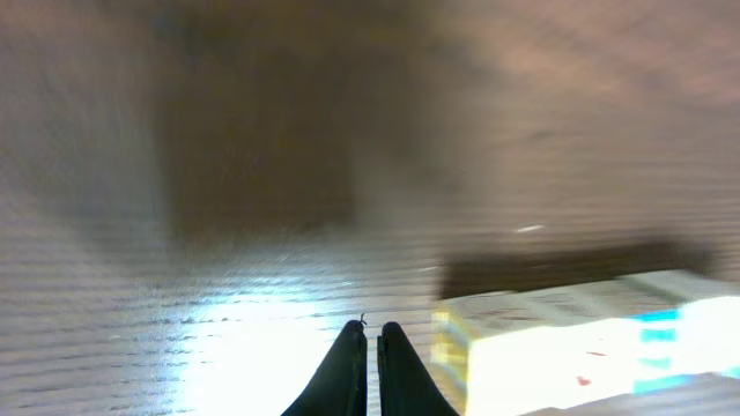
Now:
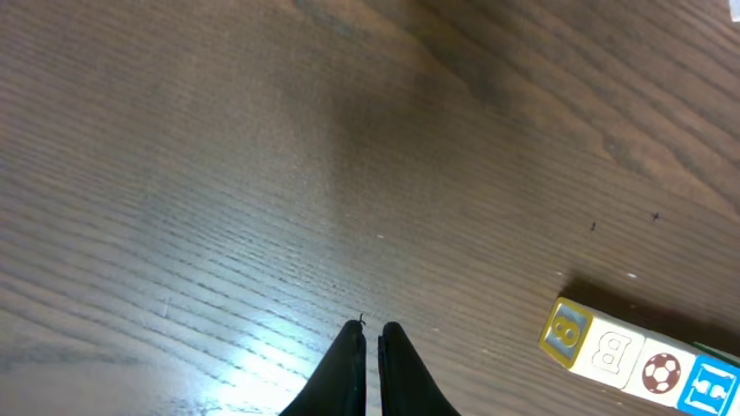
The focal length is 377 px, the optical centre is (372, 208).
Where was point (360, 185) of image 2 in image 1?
[30, 274]
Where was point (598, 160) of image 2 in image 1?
[428, 83]
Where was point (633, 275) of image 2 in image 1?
[528, 228]
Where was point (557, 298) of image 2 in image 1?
[440, 302]
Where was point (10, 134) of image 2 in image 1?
out of view
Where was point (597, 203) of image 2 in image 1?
[448, 150]
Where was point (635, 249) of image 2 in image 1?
[522, 191]
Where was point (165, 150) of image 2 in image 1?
out of view
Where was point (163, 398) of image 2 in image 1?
out of view
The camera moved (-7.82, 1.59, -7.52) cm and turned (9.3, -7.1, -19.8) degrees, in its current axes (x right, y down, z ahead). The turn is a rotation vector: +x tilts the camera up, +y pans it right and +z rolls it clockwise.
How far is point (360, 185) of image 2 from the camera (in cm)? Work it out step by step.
Match in image 1: (30, 274)
Lens distortion: small
Corrected for the turn = (30, 274) rotated by (-9.3, 7.1, 19.8) degrees = (90, 224)
Parallax in x = 90 - 360 = -270 px
Pixels from centre = 90 - 372 = -282 px
Depth = (focal length * move right - pixels from centre * move ahead) / parallax = (377 * (-7.82) - (-282) * (-7.52)) / (-270) = (-2948.14 - 2120.64) / (-270) = -5068.78 / (-270) = 18.8 cm
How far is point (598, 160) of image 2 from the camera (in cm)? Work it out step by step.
Match in image 1: (428, 83)
Lens distortion: small
Corrected for the turn = (428, 83) rotated by (-9.3, 7.1, 19.8) degrees = (502, 178)
Parallax in x = 502 - 598 = -96 px
Pixels from centre = 502 - 372 = 130 px
Depth = (focal length * move right - pixels from centre * move ahead) / parallax = (377 * (-7.82) - 130 * (-7.52)) / (-96) = (-2948.14 - (-977.6)) / (-96) = -1970.54 / (-96) = 20.5 cm
